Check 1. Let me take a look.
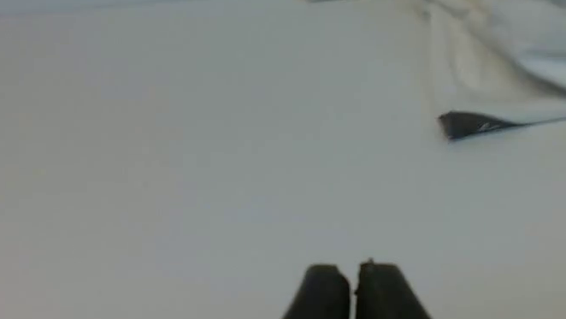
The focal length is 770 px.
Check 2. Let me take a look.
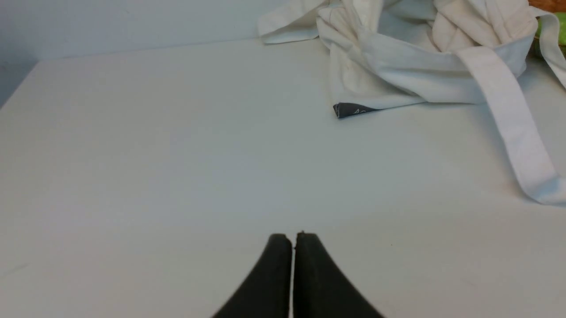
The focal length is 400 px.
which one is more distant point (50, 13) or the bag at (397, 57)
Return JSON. {"value": "point (50, 13)"}
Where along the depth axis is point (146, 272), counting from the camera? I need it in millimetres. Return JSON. {"value_mm": 281}
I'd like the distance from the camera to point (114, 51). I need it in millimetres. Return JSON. {"value_mm": 564}
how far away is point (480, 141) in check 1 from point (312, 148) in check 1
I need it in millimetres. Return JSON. {"value_mm": 93}
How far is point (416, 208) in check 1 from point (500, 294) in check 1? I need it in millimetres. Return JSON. {"value_mm": 66}
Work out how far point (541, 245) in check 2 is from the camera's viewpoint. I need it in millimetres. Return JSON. {"value_mm": 279}
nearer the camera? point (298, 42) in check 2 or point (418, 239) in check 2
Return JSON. {"value": "point (418, 239) in check 2"}
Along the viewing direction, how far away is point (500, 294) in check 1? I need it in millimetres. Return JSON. {"value_mm": 329}
